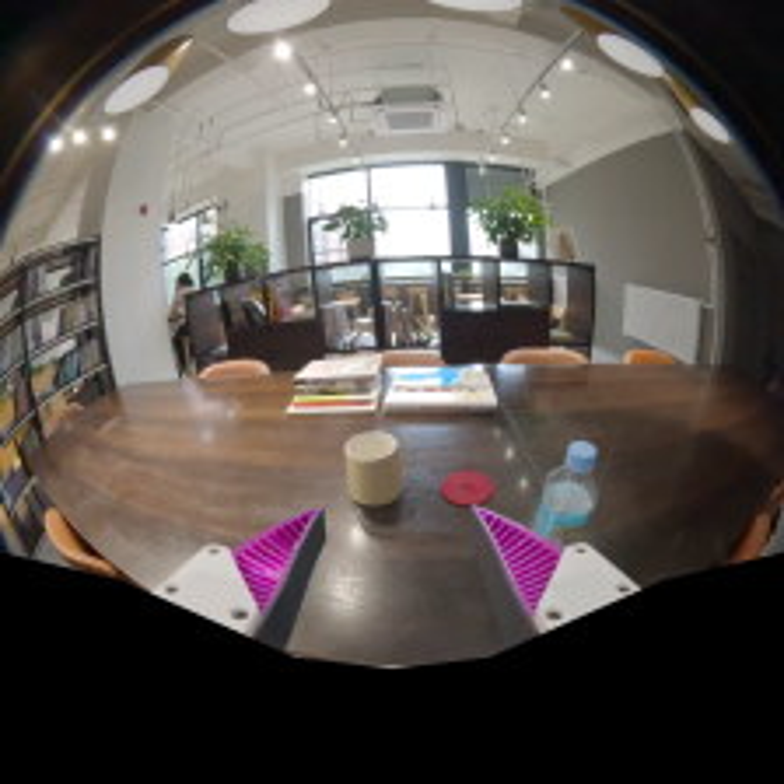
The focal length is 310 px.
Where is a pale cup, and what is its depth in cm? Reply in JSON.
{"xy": [372, 470], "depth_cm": 42.7}
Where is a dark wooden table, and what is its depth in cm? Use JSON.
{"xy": [211, 456], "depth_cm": 60.0}
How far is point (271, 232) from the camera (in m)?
5.143
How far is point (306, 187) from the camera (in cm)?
520.2
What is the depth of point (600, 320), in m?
3.907
